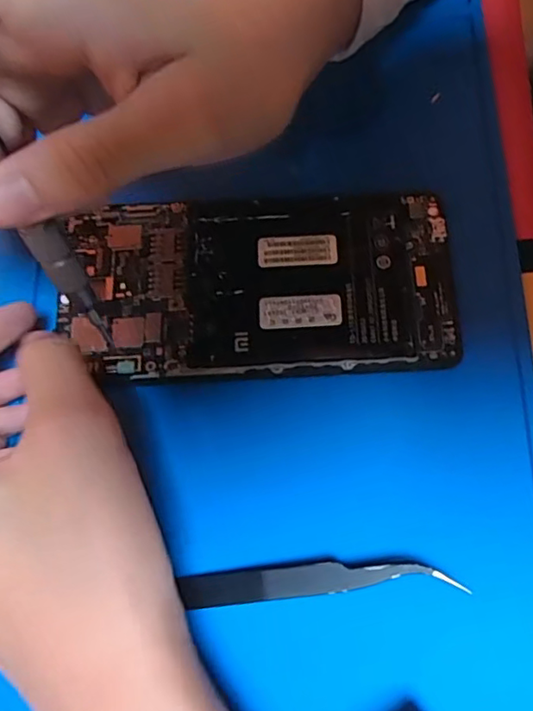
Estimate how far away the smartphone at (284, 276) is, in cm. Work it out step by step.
Edges: (58, 301), (454, 285)
True size across the line of sight ≈ 14.9 cm
Size in the image = sqrt((454 - 58)^2 + (301 - 285)^2) = 396 px
Focal length ≈ 580 px
Depth = focal length * true size / size in the image = 580 * 14.9 / 396 = 21.8 cm
